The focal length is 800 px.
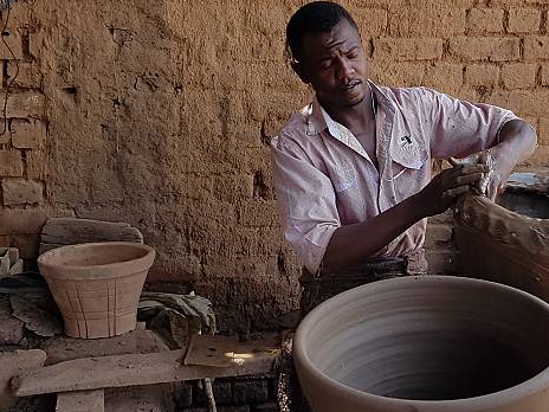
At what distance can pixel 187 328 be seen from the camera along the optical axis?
10.7ft

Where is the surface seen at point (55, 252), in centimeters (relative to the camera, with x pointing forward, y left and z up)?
(320, 83, -18)

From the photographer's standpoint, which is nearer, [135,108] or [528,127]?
[528,127]

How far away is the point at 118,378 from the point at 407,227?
1256 millimetres

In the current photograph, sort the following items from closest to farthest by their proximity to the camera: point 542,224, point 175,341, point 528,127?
point 542,224
point 528,127
point 175,341

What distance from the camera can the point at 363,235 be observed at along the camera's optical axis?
7.04ft

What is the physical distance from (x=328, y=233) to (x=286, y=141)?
0.35m

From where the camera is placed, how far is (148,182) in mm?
3380

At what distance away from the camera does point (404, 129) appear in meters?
2.50

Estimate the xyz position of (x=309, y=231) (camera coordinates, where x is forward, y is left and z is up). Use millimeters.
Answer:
(2261, -100, -72)

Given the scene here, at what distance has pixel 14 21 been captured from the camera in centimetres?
328

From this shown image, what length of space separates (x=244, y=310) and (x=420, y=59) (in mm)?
1310

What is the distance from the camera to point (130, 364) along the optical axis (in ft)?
9.65

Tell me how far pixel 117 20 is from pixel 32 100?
0.47 meters

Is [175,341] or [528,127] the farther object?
[175,341]

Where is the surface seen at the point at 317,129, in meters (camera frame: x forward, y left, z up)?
(2.44, -0.13, 0.23)

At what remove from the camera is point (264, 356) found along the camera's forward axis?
2993mm

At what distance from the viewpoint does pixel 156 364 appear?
294 centimetres

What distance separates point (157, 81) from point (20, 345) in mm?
1128

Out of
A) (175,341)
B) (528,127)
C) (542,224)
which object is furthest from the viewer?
(175,341)

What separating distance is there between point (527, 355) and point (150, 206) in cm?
202

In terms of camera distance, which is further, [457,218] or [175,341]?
[175,341]

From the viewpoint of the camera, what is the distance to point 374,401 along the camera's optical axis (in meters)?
1.42
